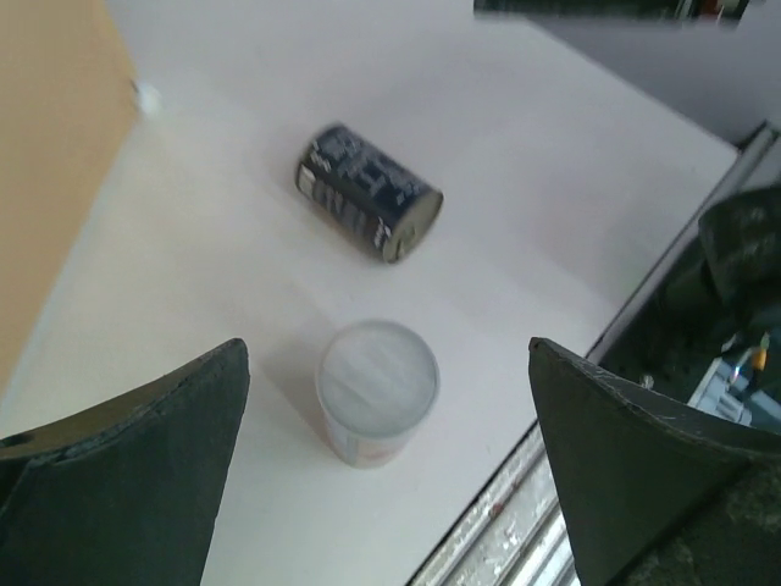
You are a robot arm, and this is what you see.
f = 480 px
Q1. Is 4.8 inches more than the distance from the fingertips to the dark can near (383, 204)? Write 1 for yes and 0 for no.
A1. 0

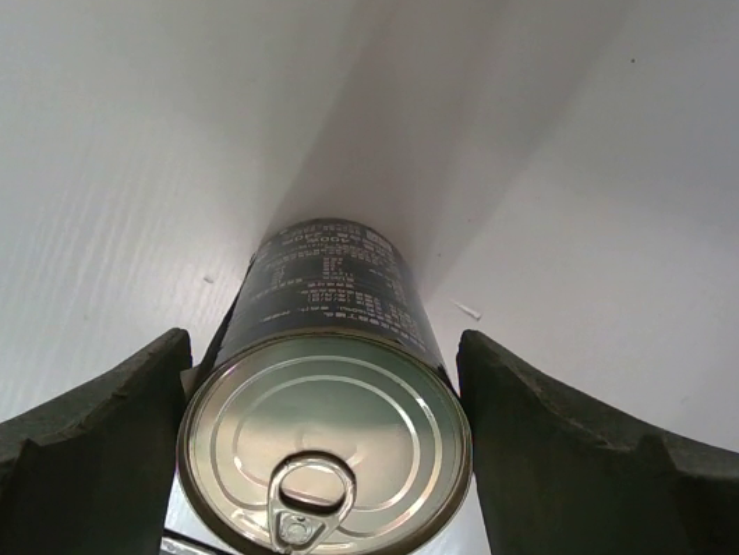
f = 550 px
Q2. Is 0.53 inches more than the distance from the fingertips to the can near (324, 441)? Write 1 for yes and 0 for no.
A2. 0

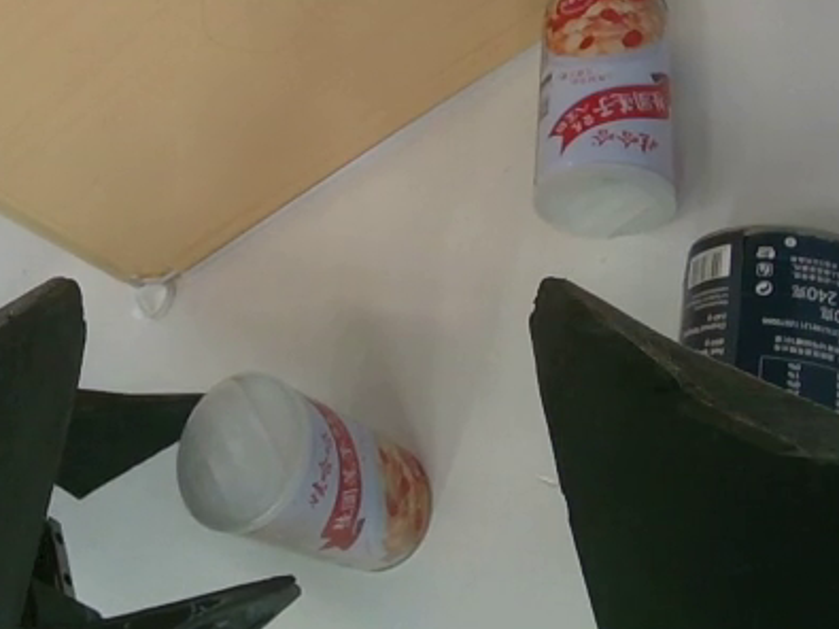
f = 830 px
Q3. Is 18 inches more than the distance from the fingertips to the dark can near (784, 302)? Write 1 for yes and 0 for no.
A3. 1

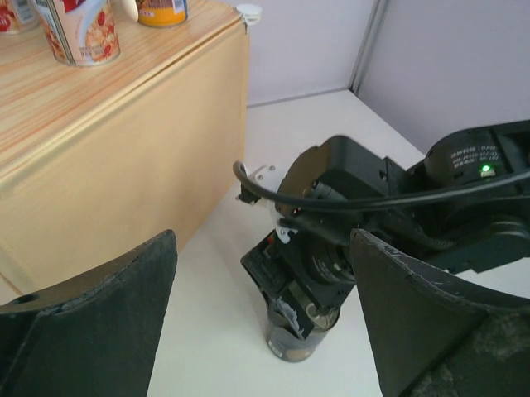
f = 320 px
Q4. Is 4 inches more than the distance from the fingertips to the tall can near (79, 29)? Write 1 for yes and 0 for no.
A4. 0

